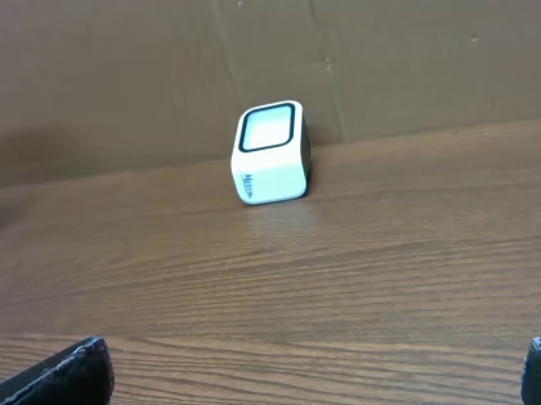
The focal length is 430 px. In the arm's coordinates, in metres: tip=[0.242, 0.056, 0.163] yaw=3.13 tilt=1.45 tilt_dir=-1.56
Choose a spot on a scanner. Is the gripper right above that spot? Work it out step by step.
Scanner: pixel (270, 153)
Where the gripper would land: below the image
Offset right in the image ~ -0.086 m
Offset up in the image ~ 0.409 m
Image right, in the arm's axes = (cos(yaw), sin(yaw)) = (cos(3.13), sin(3.13)) = (-1.000, 0.012)
Image up, in the arm's axes = (-sin(yaw), cos(yaw)) = (-0.012, -1.000)
Move = offset right * image right + offset up * image up = -0.086 * (-1.000, 0.012) + 0.409 * (-0.012, -1.000) = (0.081, -0.410) m
Target = tip + move = (0.242, 0.056) + (0.081, -0.410) = (0.323, -0.354) m
Length of the move = sqrt(0.081**2 + (-0.410)**2) = 0.418 m
Lined up (within 0.02 m)? 0.418 >= 0.02, so no
